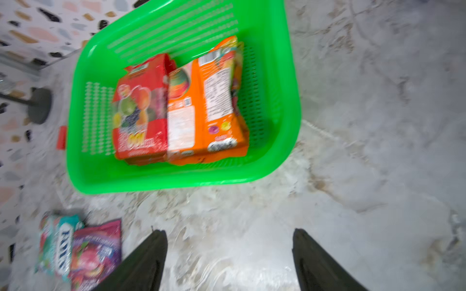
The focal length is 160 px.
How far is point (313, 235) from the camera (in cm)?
22.1
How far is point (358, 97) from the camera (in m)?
0.222
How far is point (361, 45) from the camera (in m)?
0.229
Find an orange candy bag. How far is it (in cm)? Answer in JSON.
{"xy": [207, 128], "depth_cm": 23.8}
